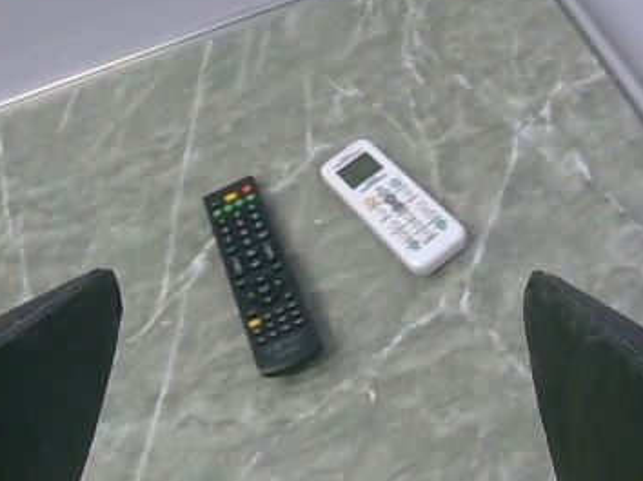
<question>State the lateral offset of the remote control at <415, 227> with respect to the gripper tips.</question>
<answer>Just about 2.2 inches right.</answer>
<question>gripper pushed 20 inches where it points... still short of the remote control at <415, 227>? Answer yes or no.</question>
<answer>no</answer>
